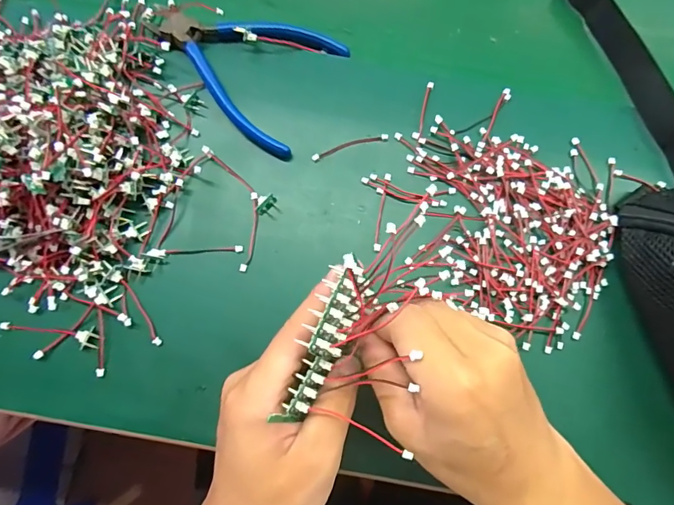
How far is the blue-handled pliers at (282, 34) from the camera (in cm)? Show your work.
Opposite edges: (161, 11), (288, 160)
Physical size across the view ≈ 14.6 cm
Size in pixels = √((288 − 161)² + (160 − 11)²) = 196 px
Focal length ≈ 440 px
Distance = focal length × physical size / size in pixels = 440 × 14.6 / 196 = 32.8 cm
